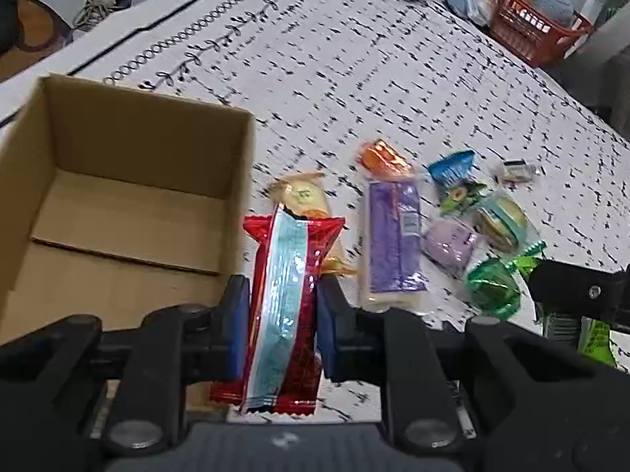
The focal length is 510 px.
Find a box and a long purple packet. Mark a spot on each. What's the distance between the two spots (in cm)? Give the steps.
Box: at (110, 204), depth ≈ 36.5 cm
Long purple packet: at (391, 201), depth ≈ 40.7 cm
Gap across the image ≈ 22.0 cm
Depth gap = 40.7 - 36.5 = 4.2 cm
Distance = √(gap across the image² + depth gap²) = √(22.0² + 4.2²) = 22.4 cm
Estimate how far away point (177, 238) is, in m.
0.361
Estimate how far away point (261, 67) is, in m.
0.510
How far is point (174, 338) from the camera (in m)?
0.089
